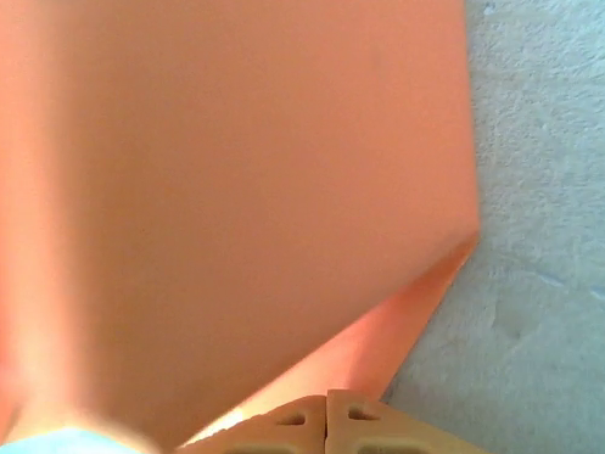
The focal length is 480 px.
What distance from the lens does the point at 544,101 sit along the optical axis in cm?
7.2

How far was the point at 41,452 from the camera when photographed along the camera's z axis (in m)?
0.208

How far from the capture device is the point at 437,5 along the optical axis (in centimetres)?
7.5

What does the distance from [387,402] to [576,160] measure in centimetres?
5.8

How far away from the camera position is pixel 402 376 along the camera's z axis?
3.66 inches

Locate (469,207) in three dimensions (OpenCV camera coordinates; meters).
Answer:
(0.028, -0.003, 0.078)

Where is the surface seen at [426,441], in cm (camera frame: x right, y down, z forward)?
(1.9, 3.2, 7.0)

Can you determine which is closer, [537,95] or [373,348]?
[537,95]

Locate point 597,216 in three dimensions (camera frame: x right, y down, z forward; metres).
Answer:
(0.044, -0.002, 0.069)

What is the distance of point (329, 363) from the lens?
0.344 ft

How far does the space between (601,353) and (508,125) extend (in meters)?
0.038

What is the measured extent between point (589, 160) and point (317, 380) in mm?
71

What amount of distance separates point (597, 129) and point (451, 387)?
0.050 meters

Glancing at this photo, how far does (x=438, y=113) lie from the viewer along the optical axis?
0.247 feet

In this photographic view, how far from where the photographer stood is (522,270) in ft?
0.252

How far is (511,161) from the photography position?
7.6 cm

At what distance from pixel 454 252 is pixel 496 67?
31 millimetres

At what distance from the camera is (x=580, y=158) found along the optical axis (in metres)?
0.070

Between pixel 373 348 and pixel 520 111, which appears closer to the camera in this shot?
pixel 520 111
